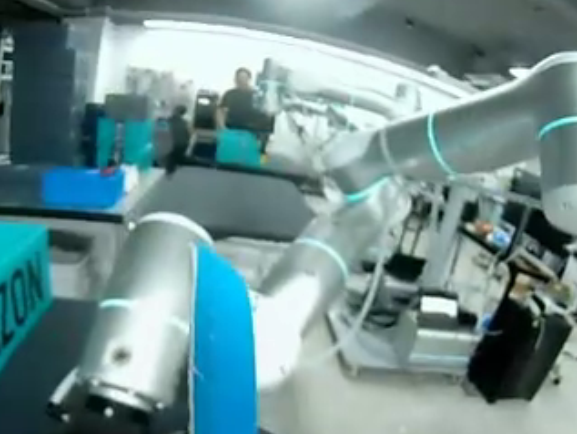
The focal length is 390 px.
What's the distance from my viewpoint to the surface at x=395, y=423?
approximately 5.0 feet

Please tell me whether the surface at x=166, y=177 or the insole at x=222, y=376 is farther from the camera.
the surface at x=166, y=177

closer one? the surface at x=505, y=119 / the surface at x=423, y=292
the surface at x=505, y=119

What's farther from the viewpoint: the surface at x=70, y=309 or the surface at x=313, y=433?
the surface at x=313, y=433

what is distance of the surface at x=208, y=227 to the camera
approximately 4.3 feet

